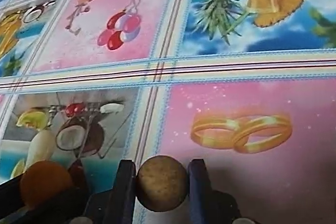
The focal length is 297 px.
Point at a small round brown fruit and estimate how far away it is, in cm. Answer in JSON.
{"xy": [163, 184], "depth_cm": 11.5}
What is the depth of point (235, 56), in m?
0.18
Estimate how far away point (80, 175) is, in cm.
17.2
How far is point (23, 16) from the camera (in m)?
0.34
